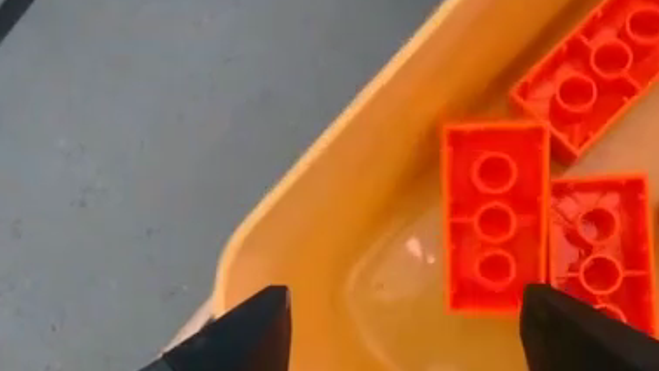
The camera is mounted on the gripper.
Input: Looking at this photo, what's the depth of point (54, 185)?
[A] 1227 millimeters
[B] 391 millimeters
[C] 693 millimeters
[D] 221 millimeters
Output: A
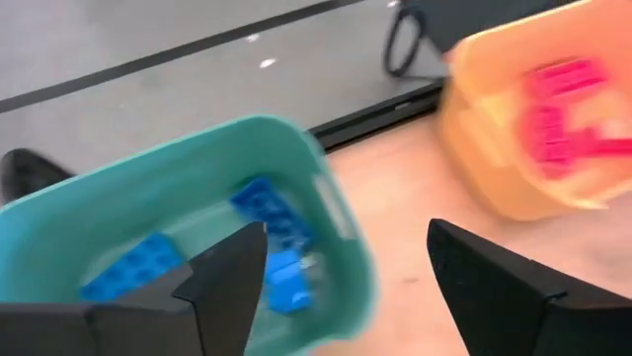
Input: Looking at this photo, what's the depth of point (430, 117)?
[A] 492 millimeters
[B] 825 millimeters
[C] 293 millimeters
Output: C
